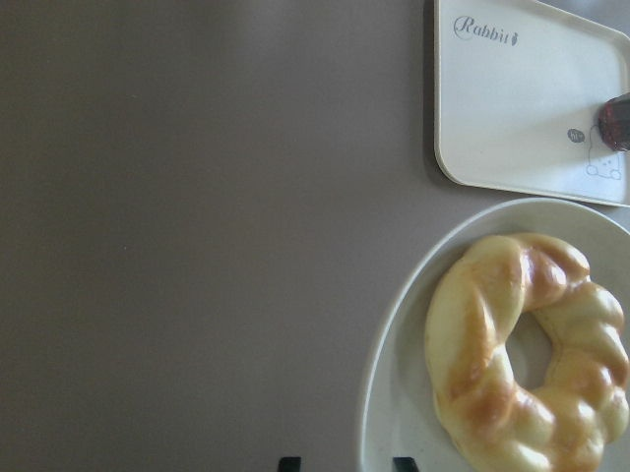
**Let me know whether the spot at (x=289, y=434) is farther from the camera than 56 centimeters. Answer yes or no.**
No

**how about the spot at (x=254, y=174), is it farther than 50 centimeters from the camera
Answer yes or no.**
No

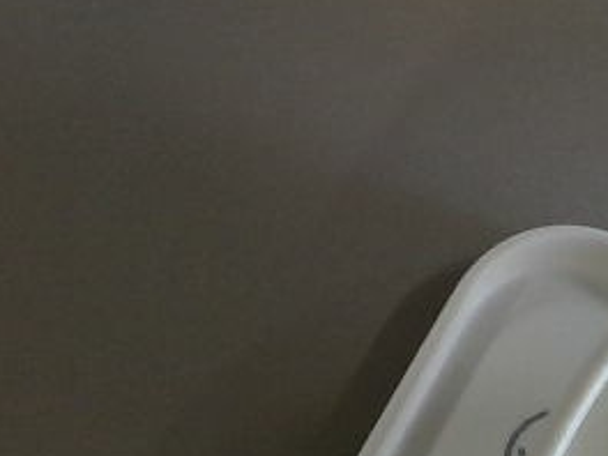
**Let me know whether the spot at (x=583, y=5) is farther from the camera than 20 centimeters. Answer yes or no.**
Yes

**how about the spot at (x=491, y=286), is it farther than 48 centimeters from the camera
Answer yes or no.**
No

